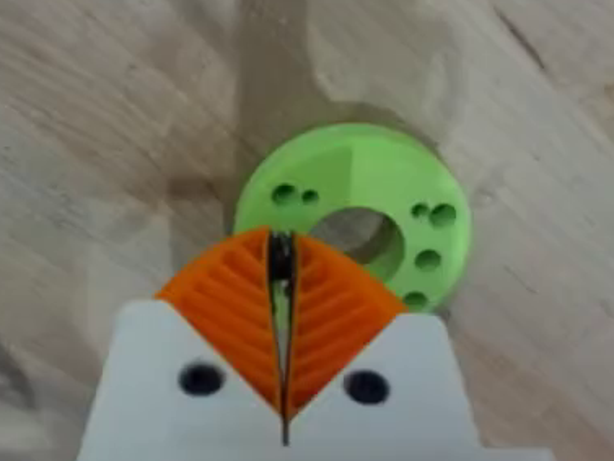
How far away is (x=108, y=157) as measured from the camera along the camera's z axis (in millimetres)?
215

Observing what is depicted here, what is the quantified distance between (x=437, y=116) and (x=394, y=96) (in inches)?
0.70

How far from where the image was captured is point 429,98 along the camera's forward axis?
0.705ft

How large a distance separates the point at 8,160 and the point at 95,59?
0.05m

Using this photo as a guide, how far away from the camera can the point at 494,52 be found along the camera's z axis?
8.22 inches

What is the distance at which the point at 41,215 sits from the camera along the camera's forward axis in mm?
224

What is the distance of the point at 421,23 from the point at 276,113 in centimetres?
5.7

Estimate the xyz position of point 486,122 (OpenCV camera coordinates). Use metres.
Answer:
(0.065, -0.039, 0.221)

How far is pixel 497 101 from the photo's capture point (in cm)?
21.8

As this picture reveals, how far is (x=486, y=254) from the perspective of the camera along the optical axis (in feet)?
0.82

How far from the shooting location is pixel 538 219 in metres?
0.24

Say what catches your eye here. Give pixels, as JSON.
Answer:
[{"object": "thin dark screw", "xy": [277, 258]}]

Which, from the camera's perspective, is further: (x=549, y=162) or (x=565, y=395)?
(x=565, y=395)

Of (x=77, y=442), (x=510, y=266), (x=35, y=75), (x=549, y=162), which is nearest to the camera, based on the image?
(x=35, y=75)

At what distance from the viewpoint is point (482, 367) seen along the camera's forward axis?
0.914 feet

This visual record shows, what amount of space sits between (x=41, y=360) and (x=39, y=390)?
1.7 centimetres

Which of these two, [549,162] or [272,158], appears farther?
[549,162]

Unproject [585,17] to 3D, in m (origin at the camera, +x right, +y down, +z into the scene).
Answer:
(0.094, -0.072, 0.206)
